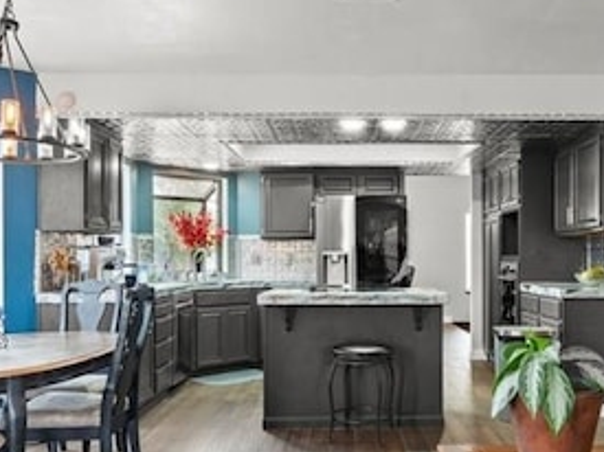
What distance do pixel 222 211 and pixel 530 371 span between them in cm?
686

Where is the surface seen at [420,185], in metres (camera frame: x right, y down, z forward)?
(2.03, -0.67, 11.04)

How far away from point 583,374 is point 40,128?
9.07ft

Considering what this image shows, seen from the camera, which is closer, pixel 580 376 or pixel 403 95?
pixel 580 376

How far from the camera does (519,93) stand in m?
4.70

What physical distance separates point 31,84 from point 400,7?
2.84 meters

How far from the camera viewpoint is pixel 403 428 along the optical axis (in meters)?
4.44

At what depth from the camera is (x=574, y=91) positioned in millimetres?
4665

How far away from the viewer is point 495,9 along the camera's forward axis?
350cm

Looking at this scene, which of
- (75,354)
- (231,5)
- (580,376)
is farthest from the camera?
(231,5)

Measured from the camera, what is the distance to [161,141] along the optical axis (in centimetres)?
602

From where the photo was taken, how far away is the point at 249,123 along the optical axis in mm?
5186

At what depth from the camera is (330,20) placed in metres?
3.76

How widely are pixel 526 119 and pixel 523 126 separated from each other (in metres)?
0.34

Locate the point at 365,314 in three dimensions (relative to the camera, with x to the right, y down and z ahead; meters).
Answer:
(0.46, 0.63, 4.60)

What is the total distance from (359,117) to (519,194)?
2.22 meters

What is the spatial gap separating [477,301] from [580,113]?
10.7 ft

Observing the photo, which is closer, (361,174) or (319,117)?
(319,117)

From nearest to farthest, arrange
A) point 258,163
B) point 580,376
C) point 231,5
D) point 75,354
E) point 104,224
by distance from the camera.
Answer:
point 580,376 < point 75,354 < point 231,5 < point 104,224 < point 258,163

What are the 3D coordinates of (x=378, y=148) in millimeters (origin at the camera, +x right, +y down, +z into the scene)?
(856, -834, 7155)

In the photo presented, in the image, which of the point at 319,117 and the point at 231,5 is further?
the point at 319,117

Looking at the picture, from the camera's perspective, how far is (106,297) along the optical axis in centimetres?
415

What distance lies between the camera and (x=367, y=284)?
6.06 meters
